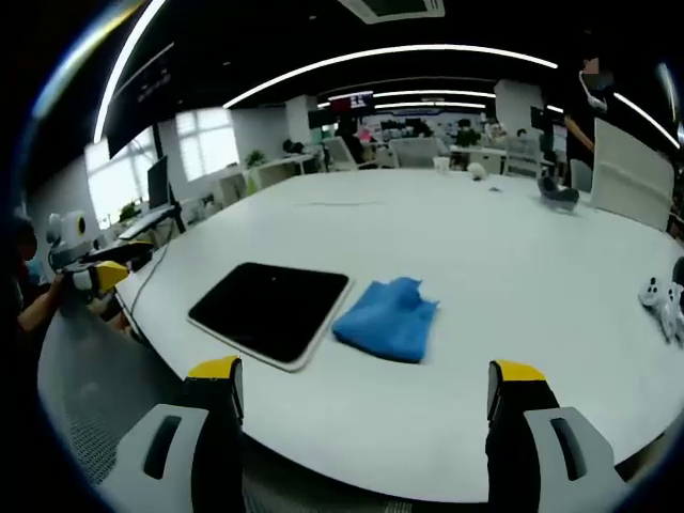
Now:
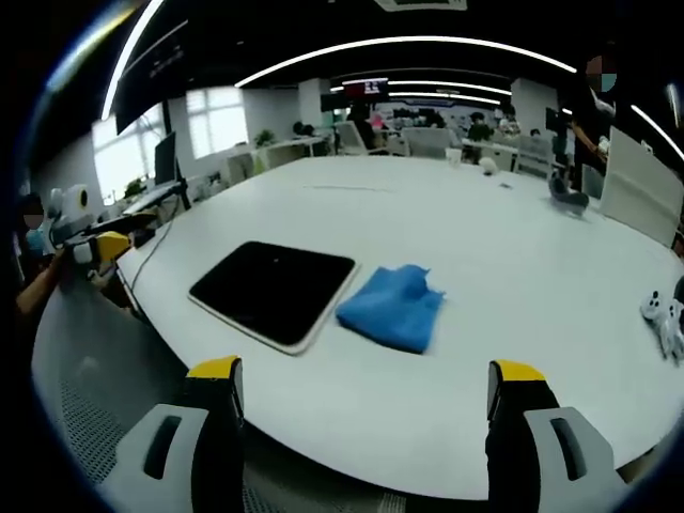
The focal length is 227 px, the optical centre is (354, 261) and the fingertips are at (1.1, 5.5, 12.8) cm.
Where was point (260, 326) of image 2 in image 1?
[259, 345]
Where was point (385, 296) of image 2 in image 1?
[380, 309]
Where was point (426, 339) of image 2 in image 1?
[422, 349]
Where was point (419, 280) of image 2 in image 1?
[412, 292]
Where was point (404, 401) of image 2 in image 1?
[403, 410]
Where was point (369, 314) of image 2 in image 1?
[364, 328]
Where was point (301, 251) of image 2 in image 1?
[296, 270]
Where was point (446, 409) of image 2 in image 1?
[445, 415]
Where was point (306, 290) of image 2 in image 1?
[302, 308]
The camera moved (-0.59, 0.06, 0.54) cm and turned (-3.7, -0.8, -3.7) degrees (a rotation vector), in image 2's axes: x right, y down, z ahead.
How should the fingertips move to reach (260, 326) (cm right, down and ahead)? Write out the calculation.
Same point in image 1: (259, 345)
Lens distortion: too large to triangulate
Depth by eye ~ 22.6 cm
Right of the camera ~ -10.4 cm
Down from the camera ~ 7.1 cm
From the fingertips = (right, down, depth) - fingertips = (-10.4, 7.1, 22.6) - (1.1, 5.5, 12.8) = (-11.5, 1.6, 9.8) cm
Would closing now pinch that exact spot? no
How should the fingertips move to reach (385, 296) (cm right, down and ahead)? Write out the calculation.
Same point in image 1: (380, 309)
Lens distortion: small
Without the rotation = (380, 309) rotated by (3.7, 0.8, 3.7) degrees = (380, 296)
Parallax in x = 380 - 385 = -5 px, too small to triangulate
Depth by eye ~ 22.7 cm
Right of the camera = (x - centre x) * depth / focal length = (385 - 354) * 22.7 / 227 = 3.1 cm
Down from the camera = (y - centre y) * depth / focal length = (296 - 261) * 22.7 / 227 = 3.5 cm
From the fingertips = (right, down, depth) - fingertips = (3.1, 3.5, 22.7) - (1.1, 5.5, 12.8) = (2.0, -2.0, 9.9) cm
Would closing now pinch that exact spot? no
